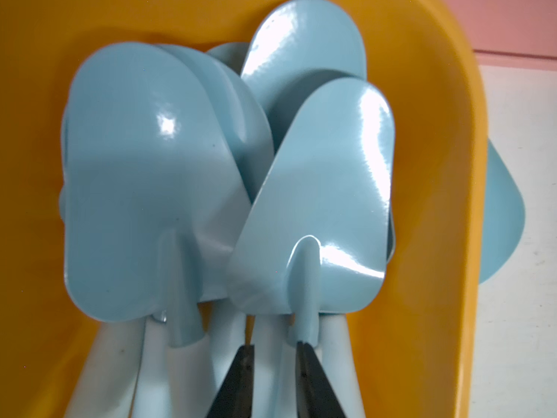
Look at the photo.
**Relative to where the hand is now, is the yellow box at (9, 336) left or right?**
Looks like left.

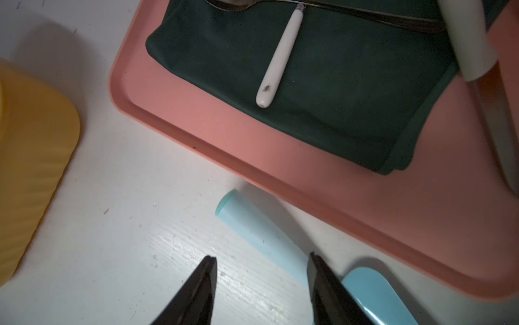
**Relative to where the hand is now, is the pink tray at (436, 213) left or right?**
Looks like right.

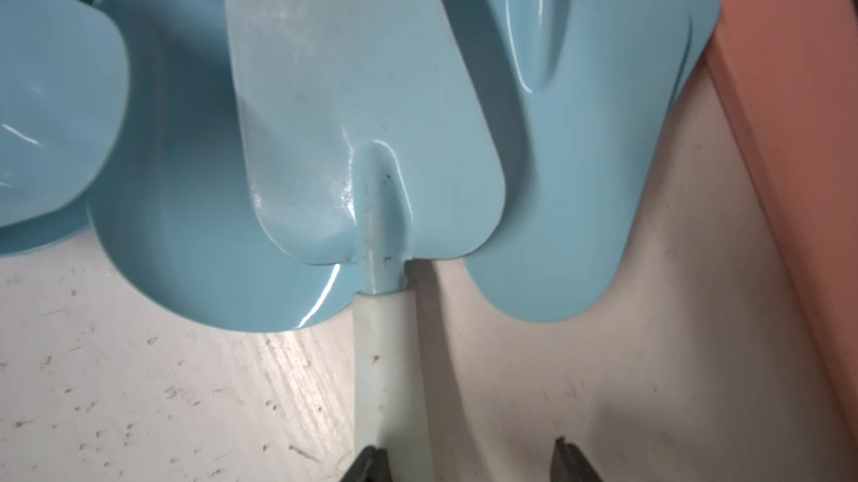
**Relative to where the hand is now, is the light blue plastic toy shovel at (376, 182) left or right?**
Looks like left.

